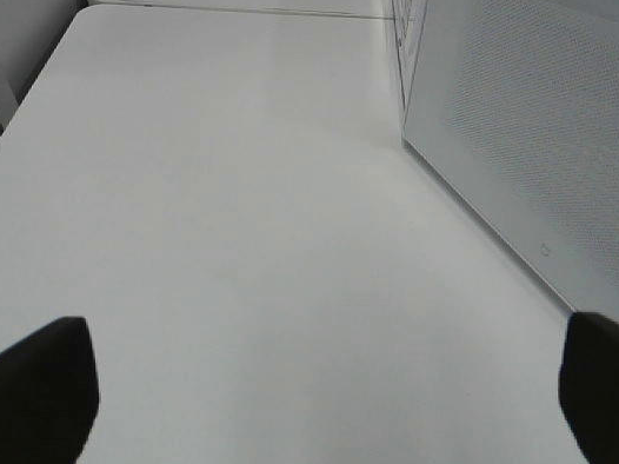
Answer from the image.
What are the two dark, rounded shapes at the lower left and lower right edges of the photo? Gripper fingers
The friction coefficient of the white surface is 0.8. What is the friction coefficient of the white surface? 0.8
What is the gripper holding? Nothing
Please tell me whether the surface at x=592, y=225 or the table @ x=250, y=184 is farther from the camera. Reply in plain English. My answer is the table @ x=250, y=184.
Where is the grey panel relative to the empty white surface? The grey panel is next to the white surface, on its right side.
